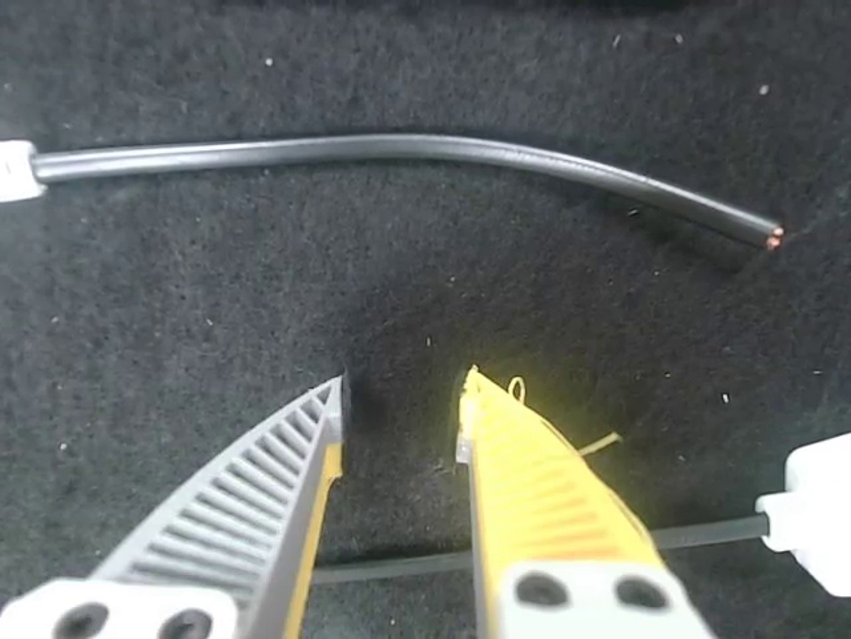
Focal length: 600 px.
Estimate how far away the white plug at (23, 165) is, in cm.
10.2
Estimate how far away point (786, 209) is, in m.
0.120
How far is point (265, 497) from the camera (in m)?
0.090
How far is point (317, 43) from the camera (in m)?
0.108
